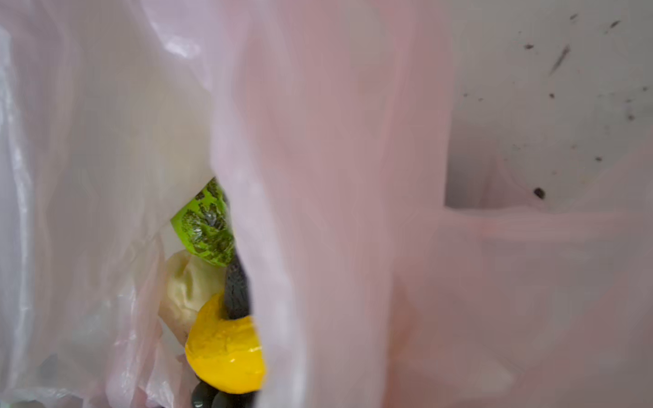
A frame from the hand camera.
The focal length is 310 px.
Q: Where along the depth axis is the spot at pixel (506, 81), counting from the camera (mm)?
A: 137
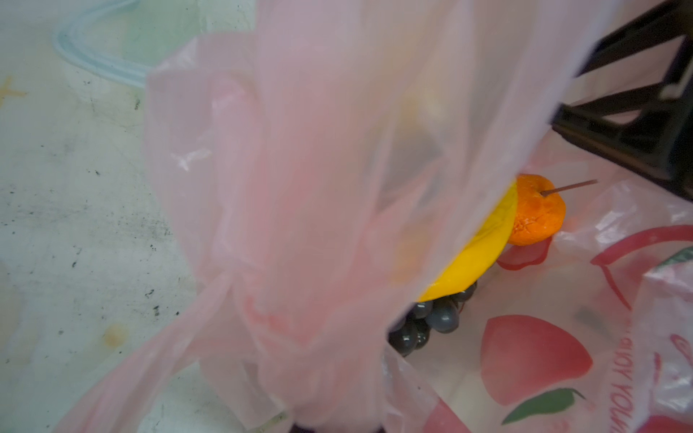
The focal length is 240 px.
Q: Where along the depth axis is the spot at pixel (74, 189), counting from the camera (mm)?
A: 160
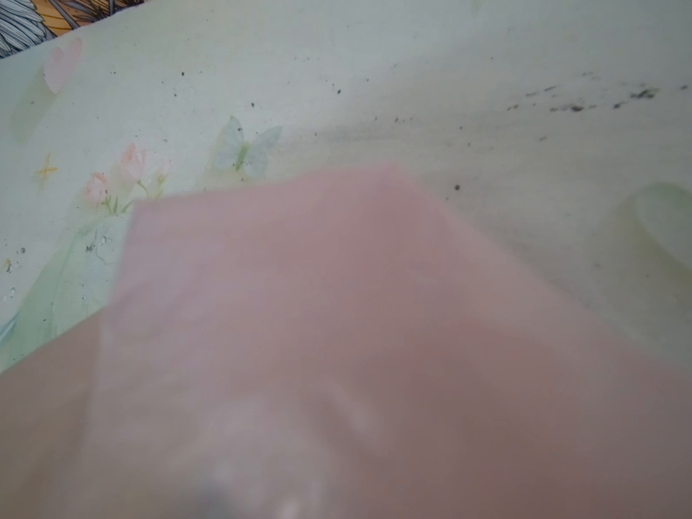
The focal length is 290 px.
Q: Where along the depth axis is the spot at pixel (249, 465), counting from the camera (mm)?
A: 80
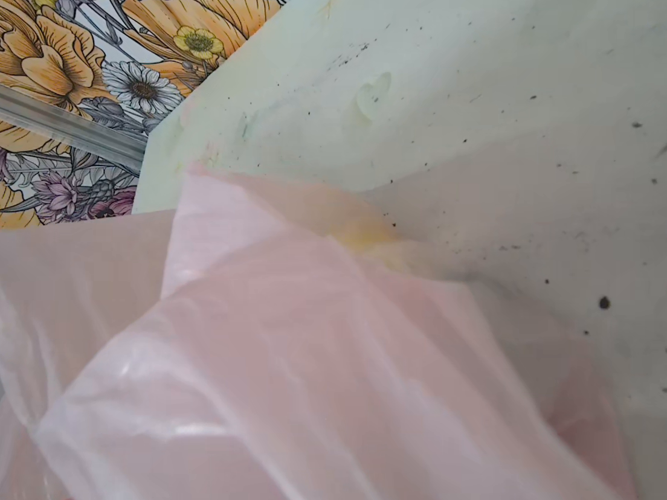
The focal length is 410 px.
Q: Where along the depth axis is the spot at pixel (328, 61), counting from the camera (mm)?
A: 353
